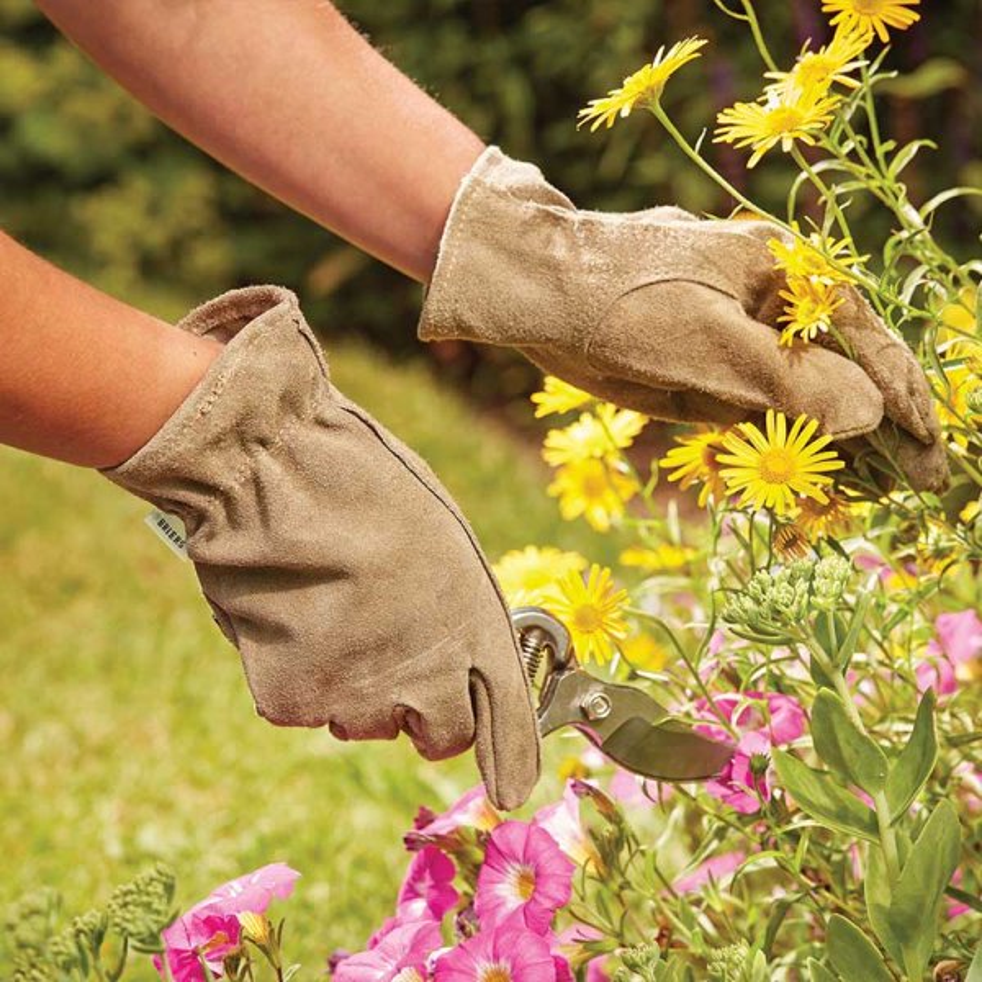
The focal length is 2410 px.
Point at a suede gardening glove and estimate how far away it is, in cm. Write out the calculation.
Position in the image: (665, 315)
Edges: (444, 231), (935, 418)
Span in pixels = sqrt((935 - 444)^2 + (418 - 231)^2) = 525 px
Real span: about 22.6 cm
Distance from the camera = focal length * real span / span in pixels = 2410 * 22.6 / 525 = 103.7 cm
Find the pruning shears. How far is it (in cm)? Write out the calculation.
Position in the image: (611, 709)
Edges: (511, 616), (707, 779)
Span in pixels = sqrt((707 - 511)^2 + (779 - 616)^2) = 255 px
Real span: about 11.2 cm
Distance from the camera = focal length * real span / span in pixels = 2410 * 11.2 / 255 = 105.9 cm
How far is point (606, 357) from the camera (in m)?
1.04
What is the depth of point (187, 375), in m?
0.99
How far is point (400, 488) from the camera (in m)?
1.00
